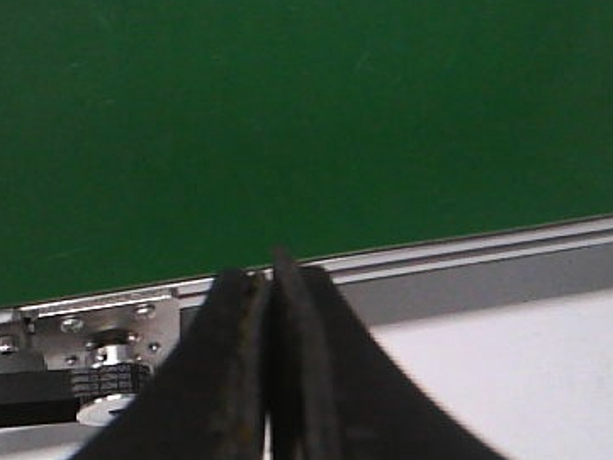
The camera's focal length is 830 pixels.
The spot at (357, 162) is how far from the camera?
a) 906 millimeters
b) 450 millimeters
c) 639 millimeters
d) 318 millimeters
d) 318 millimeters
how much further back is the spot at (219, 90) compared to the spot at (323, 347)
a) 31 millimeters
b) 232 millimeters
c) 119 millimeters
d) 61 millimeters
b) 232 millimeters
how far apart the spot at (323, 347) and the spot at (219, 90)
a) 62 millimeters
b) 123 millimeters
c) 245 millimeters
c) 245 millimeters
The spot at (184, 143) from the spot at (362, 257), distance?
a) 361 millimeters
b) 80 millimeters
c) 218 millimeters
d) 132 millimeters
b) 80 millimeters
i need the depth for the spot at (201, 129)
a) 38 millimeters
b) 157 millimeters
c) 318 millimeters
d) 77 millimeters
c) 318 millimeters
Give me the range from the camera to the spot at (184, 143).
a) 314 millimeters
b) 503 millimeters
a) 314 millimeters
